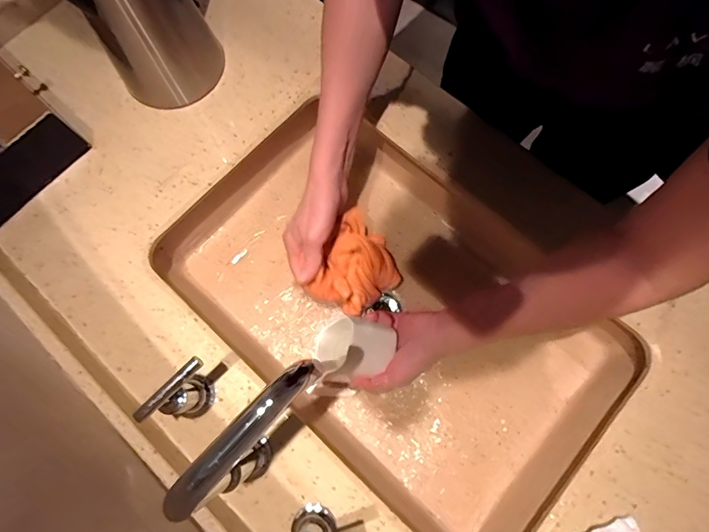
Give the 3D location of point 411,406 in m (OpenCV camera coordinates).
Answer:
(0.082, 0.201, 0.573)

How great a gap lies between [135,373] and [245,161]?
314 mm

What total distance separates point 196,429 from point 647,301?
0.48 meters

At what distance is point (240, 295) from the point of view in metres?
0.62

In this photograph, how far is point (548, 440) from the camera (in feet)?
1.79

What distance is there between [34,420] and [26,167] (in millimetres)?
404

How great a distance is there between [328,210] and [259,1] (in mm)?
417

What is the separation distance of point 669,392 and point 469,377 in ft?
0.76

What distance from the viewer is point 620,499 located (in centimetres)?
43.8

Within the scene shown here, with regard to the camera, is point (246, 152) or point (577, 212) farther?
point (577, 212)

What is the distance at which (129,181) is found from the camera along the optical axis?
55.1 cm

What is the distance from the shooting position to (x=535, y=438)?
557 millimetres

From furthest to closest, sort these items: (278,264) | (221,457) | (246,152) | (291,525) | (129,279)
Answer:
1. (278,264)
2. (246,152)
3. (129,279)
4. (291,525)
5. (221,457)

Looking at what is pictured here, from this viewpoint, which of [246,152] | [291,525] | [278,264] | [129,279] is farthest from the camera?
[278,264]

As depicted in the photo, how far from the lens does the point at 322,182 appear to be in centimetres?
46.1

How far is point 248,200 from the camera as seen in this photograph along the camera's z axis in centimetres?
65.4

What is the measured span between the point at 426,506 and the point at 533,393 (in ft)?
0.70

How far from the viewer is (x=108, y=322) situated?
1.651 feet

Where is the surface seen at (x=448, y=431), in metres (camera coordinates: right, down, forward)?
(0.133, 0.234, 0.562)

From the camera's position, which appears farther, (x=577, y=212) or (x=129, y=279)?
(x=577, y=212)

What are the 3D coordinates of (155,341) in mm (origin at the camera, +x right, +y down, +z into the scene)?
(-247, 94, 496)

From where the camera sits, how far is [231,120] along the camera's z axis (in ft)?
1.89

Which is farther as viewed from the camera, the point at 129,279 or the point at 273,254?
the point at 273,254
